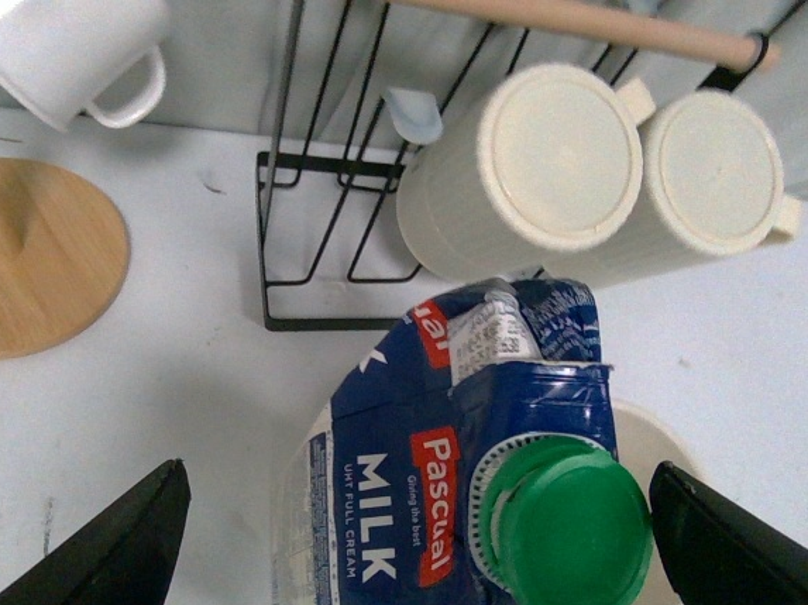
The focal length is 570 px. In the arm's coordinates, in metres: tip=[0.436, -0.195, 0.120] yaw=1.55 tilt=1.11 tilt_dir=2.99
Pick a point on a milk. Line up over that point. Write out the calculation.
Milk: pixel (385, 536)
Spot straight below the gripper: (316, 549)
Error right in the image ≈ 0.011 m
Error up in the image ≈ -0.002 m
Image right, in the arm's axes = (cos(yaw), sin(yaw)) = (cos(1.55), sin(1.55)) = (0.021, 1.000)
Image up, in the arm's axes = (-sin(yaw), cos(yaw)) = (-1.000, 0.021)
Move = error right · image right + error up · image up = 0.011 · (0.021, 1.000) + (-0.002) · (-1.000, 0.021) = (0.002, 0.011) m
New position = tip + move = (0.436, -0.195) + (0.002, 0.011) = (0.438, -0.184) m
Distance to move = √(0.002² + 0.011²) = 0.011 m
Already lined up (within 0.02 m)? 0.011 < 0.02, so yes
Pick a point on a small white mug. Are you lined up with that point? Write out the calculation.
Small white mug: pixel (54, 48)
Spot straight below the gripper: (316, 549)
Error right in the image ≈ -0.110 m
Error up in the image ≈ 0.159 m
Image right, in the arm's axes = (cos(yaw), sin(yaw)) = (cos(1.55), sin(1.55)) = (0.021, 1.000)
Image up, in the arm's axes = (-sin(yaw), cos(yaw)) = (-1.000, 0.021)
Move = error right · image right + error up · image up = -0.110 · (0.021, 1.000) + 0.159 · (-1.000, 0.021) = (-0.161, -0.107) m
New position = tip + move = (0.436, -0.195) + (-0.161, -0.107) = (0.275, -0.302) m
Distance to move = √((-0.161)² + (-0.107)²) = 0.193 m
Lined up (within 0.02 m)? 0.193 ≥ 0.02, so no
